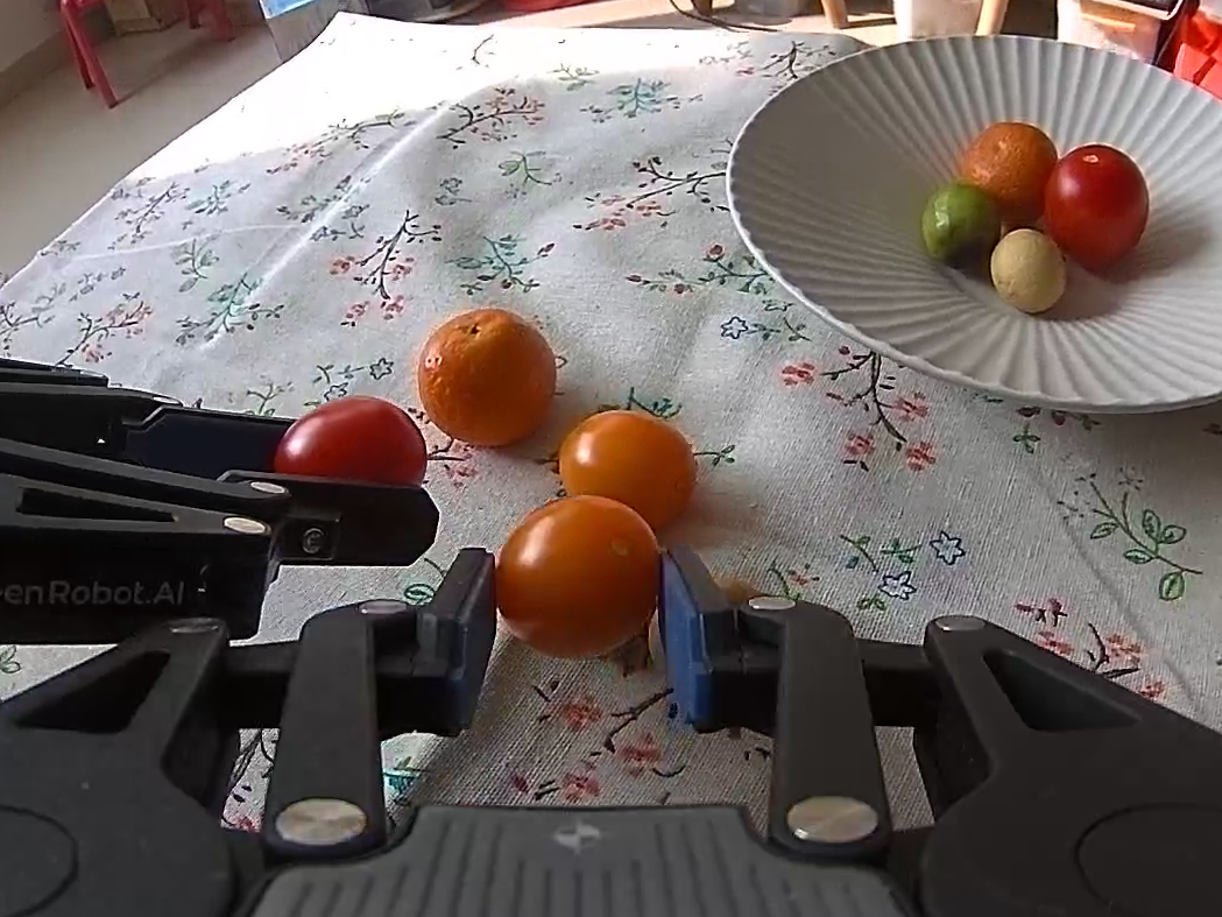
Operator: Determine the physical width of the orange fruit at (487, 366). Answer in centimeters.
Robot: 4.2 cm wide.
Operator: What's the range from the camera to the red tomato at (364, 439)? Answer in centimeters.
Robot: The depth is 19.1 cm.
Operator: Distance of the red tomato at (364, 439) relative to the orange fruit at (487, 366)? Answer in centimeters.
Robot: Estimated: 6.5 cm.
